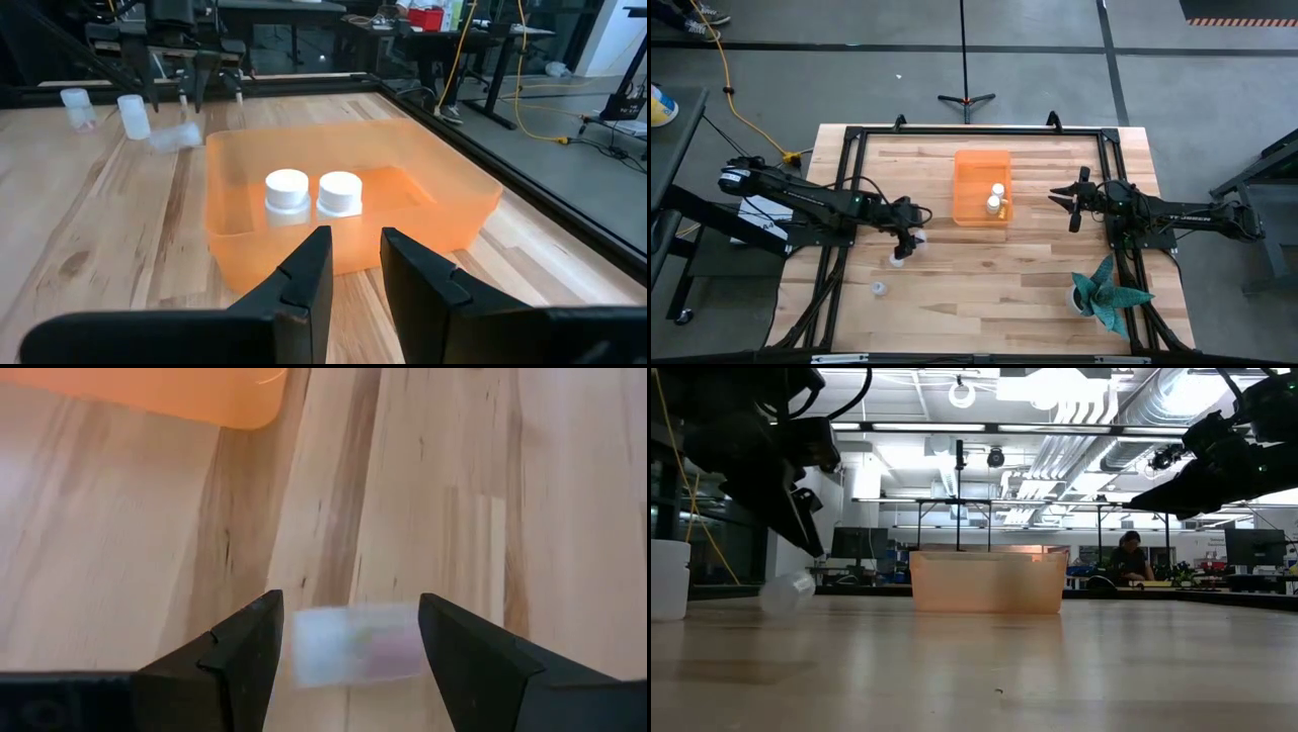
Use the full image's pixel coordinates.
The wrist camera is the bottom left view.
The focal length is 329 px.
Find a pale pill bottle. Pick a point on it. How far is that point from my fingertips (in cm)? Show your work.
Where the fingertips would meet: at (356, 610), depth ≈ 11.0 cm
Pale pill bottle: at (356, 645), depth ≈ 17.2 cm
Ahead = object depth − fingertip depth = 17.2 − 11.0 = 6.2 cm
Right of the fingertips ≈ 0.6 cm
Down from the fingertips ≈ 2.9 cm
Straight-line distance = √(ahead² + right² + down²) = √(6.2² + 0.6² + 2.9²) = 6.9 cm
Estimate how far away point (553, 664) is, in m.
0.061
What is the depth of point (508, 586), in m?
0.192
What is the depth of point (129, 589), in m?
0.164
